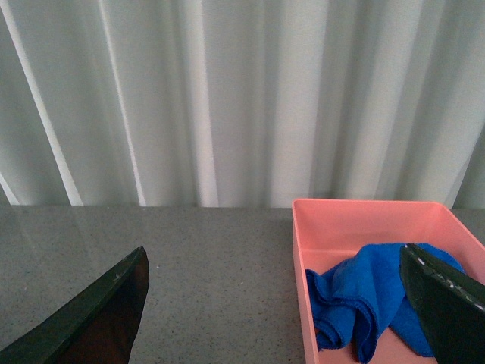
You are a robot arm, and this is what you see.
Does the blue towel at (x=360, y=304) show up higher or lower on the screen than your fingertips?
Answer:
Lower.
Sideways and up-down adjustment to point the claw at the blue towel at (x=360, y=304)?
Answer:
Right 130 millimetres, down 229 millimetres.
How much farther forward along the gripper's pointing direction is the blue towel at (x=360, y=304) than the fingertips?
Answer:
Approx. 161 millimetres.
